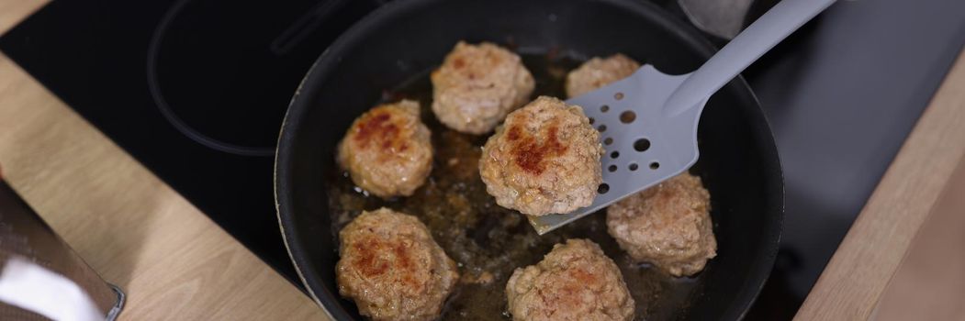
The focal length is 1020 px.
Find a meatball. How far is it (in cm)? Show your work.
Position in the image: (544, 159)
Edge pixels: (487, 187), (598, 132)
Size in pixels = √((598 − 487)² + (187 − 132)²) = 124 px
Physical size ≈ 6.0 cm
Depth = focal length × physical size / size in pixels = 1020 × 6.0 / 124 = 49.4 cm
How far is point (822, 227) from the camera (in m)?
0.533
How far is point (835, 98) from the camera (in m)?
0.576
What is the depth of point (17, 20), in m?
0.614
